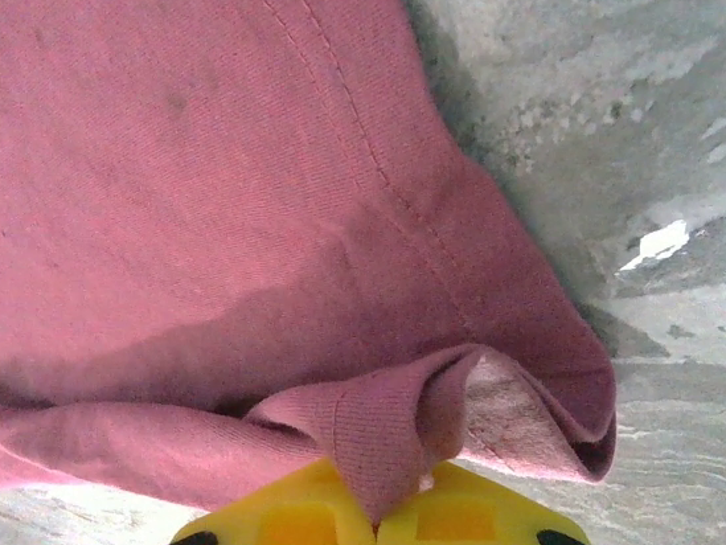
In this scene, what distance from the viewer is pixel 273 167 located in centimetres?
10.4

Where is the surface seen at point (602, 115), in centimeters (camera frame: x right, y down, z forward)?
(3.6, -2.3, 7.6)

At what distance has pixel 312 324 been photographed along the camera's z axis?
0.12 metres

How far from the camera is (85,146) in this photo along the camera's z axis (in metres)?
0.13

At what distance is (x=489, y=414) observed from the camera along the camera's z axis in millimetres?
100

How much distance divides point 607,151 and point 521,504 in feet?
0.18

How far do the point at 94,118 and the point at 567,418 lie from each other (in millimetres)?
119

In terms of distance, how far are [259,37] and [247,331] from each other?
7.4 centimetres

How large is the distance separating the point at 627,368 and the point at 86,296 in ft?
0.51

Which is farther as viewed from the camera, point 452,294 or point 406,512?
point 452,294

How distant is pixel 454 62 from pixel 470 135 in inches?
0.47

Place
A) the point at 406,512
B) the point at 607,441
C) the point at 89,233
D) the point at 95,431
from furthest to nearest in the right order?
1. the point at 95,431
2. the point at 89,233
3. the point at 607,441
4. the point at 406,512

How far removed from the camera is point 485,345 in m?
0.10

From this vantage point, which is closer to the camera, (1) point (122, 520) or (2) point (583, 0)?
(2) point (583, 0)

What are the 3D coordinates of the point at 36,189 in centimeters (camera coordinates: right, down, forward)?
(-9.1, -2.3, 14.4)

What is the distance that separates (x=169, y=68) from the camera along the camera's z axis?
103mm

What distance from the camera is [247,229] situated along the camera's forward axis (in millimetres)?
117

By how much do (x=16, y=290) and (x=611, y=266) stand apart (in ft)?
0.62

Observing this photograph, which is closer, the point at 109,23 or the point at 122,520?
the point at 109,23

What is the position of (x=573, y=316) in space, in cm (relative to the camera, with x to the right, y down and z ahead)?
(3.9, 0.8, 9.4)

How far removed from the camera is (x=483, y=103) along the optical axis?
8.3 centimetres

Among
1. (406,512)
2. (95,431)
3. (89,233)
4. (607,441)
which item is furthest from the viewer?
(95,431)

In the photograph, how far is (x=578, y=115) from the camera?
0.255 feet
